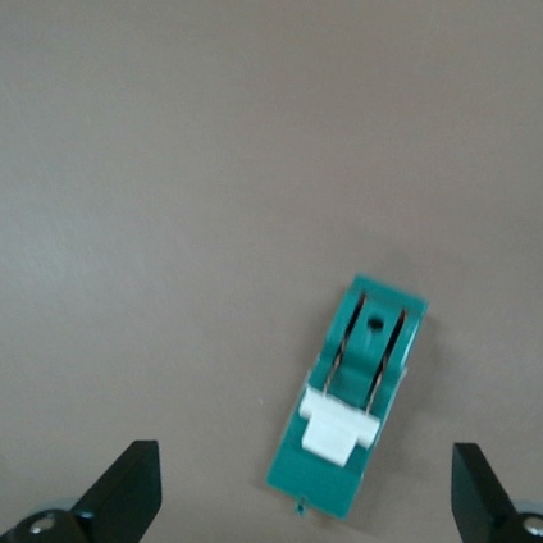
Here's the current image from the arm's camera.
is it lined up with the switch at pixel 351,377 within 3 cm or not
Format: JSON
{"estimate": true}

After going 20 cm forward, am I still short of the switch at pixel 351,377? Format: JSON
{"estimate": false}

